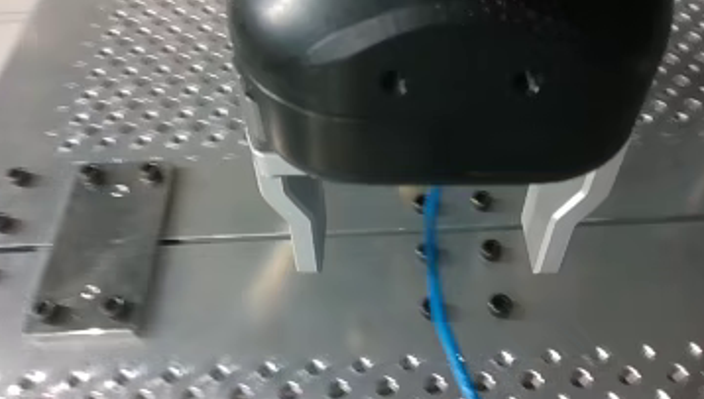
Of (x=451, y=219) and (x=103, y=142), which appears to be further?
(x=103, y=142)

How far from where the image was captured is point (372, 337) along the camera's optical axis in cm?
25.8

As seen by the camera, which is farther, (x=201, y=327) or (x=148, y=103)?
(x=148, y=103)

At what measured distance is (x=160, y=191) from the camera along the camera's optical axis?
1.025 ft

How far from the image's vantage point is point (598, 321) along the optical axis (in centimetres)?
25.6

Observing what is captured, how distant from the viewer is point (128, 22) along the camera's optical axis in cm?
41.5

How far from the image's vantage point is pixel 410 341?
256 mm

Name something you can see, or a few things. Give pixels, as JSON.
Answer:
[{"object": "blue cable", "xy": [447, 339]}]

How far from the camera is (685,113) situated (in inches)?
13.05

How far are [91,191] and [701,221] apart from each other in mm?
306

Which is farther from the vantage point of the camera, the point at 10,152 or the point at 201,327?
the point at 10,152

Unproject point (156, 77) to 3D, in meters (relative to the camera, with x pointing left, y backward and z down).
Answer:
(0.119, -0.376, -0.074)

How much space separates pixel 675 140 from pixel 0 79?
398 millimetres

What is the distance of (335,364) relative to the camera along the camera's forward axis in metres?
0.252

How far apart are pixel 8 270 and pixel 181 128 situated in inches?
4.47

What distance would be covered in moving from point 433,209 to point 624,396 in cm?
12.1

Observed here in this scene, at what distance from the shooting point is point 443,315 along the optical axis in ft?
0.856

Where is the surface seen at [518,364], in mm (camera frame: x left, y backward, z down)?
(-70, -246, 70)
